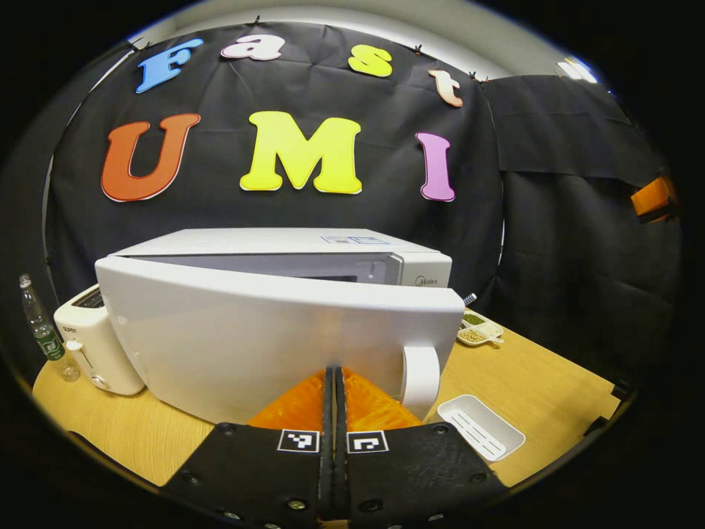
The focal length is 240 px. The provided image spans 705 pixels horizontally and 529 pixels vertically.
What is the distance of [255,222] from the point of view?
0.56 meters

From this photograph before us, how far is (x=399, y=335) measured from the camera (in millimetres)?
134

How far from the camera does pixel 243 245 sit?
0.750ft

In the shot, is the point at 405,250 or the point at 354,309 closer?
the point at 354,309

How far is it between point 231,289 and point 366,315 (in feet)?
0.26

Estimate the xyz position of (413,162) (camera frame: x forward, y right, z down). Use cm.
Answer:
(69.1, 20.5, -38.0)

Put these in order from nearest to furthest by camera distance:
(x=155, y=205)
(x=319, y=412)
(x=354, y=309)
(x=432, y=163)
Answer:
(x=319, y=412) < (x=354, y=309) < (x=155, y=205) < (x=432, y=163)

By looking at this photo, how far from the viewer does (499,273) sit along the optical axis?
0.91m

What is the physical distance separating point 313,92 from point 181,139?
0.42 metres

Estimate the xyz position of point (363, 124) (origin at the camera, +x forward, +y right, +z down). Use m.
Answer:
(0.616, 0.041, -0.498)

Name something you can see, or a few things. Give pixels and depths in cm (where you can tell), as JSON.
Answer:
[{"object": "empty white tray", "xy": [479, 426], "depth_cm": 21.1}, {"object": "white microwave", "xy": [285, 246]}, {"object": "clear bottle", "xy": [42, 330]}, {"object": "white toaster", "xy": [94, 345]}, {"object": "white handle", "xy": [421, 375], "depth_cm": 11.9}]

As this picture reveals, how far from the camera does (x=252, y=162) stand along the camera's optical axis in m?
0.52

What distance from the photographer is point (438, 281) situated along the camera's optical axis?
0.26 meters

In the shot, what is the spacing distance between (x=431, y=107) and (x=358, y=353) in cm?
98.3

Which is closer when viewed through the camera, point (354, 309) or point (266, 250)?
point (354, 309)

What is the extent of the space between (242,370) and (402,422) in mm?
115

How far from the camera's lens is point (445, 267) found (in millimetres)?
260

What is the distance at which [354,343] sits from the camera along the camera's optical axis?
0.437 ft
